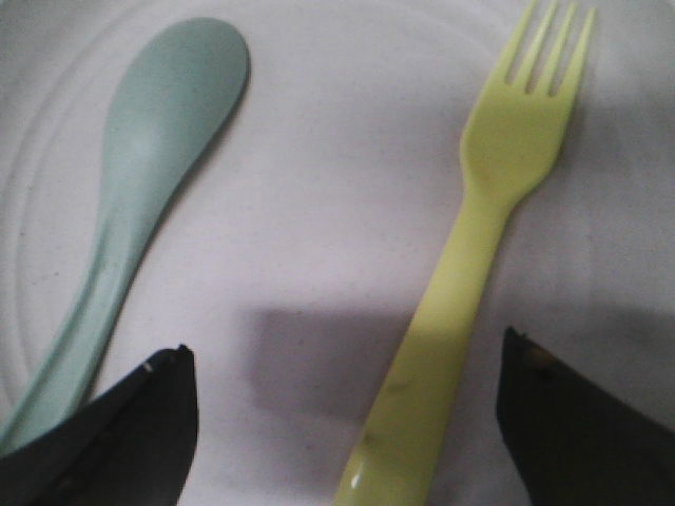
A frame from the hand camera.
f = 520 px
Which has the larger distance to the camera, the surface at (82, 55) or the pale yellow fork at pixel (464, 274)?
The surface at (82, 55)

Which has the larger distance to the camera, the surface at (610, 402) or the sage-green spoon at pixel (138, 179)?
The sage-green spoon at pixel (138, 179)

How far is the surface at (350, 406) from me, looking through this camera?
14.7 cm

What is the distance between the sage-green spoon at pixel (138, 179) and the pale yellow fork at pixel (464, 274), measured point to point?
9.5 cm

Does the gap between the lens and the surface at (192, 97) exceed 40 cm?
Nope

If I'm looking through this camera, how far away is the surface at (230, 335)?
15.5 cm

